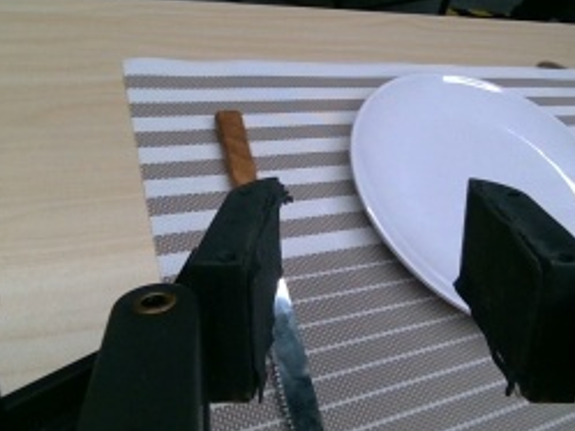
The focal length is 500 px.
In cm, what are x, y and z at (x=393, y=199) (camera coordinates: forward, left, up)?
(29.1, -6.3, 1.0)

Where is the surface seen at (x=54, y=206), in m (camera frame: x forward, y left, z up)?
(0.250, 0.111, 0.005)

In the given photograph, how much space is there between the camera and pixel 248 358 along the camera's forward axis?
3.14 inches

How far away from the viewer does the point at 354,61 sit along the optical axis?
1.216ft

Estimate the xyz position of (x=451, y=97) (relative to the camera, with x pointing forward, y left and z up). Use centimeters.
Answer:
(35.0, -11.8, 8.5)

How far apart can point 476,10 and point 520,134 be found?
161.0 cm

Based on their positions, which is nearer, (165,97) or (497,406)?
(497,406)

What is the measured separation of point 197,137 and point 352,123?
0.10 m

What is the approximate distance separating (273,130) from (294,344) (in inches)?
5.36

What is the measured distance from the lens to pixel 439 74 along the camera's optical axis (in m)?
0.35

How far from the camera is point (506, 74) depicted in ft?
1.34

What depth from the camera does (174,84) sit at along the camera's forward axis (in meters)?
0.31

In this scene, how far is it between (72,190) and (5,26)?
5.05 inches

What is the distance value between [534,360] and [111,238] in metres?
0.21

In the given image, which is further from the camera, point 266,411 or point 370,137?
point 370,137

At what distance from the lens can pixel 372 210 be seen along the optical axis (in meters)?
0.27

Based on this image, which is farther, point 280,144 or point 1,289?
point 280,144

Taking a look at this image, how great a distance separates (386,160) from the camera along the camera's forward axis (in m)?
0.31

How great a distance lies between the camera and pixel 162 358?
6.1 centimetres

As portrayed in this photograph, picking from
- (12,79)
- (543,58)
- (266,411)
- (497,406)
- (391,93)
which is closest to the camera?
(266,411)

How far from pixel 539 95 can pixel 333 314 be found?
28.7cm

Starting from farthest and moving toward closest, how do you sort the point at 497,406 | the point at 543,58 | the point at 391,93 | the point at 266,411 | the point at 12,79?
1. the point at 543,58
2. the point at 391,93
3. the point at 12,79
4. the point at 497,406
5. the point at 266,411

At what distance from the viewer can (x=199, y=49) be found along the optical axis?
1.104 ft
